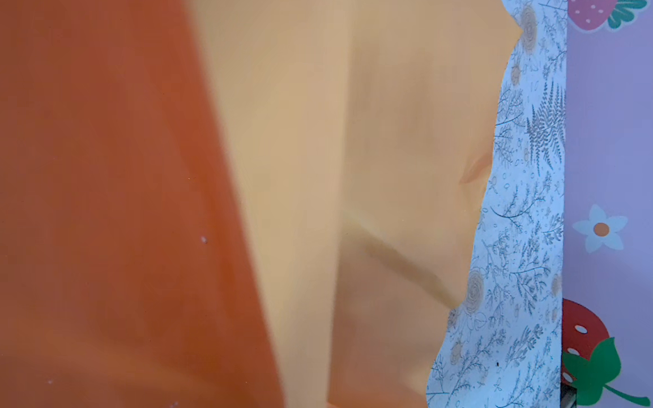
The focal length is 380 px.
the spot at (573, 378) observed depth: 59.1 cm
3D dist the spot at (573, 378) to the spot at (540, 321): 19.3 cm
depth of the spot at (473, 17): 33.5 cm
the spot at (540, 321) depth estimate: 48.3 cm
the spot at (555, 351) depth (from camera): 52.5 cm
which farther the spot at (537, 398) vs the spot at (481, 163): The spot at (537, 398)
camera-to-spot at (594, 85) distance: 53.6 cm
range the spot at (537, 398) to the spot at (481, 163): 32.9 cm
